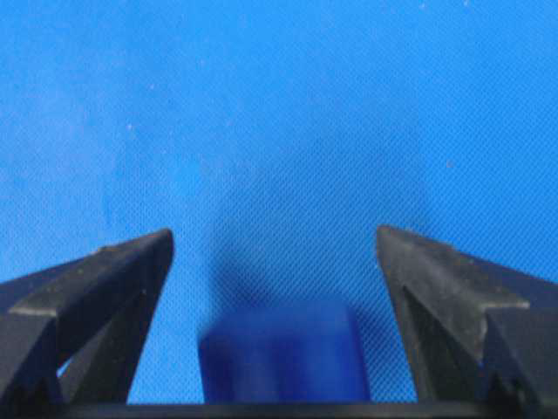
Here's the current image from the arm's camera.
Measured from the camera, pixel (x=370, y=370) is 18.3 centimetres away.
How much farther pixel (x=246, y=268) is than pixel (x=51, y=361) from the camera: 10.0 centimetres.
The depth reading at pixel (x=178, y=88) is 20.2 centimetres.
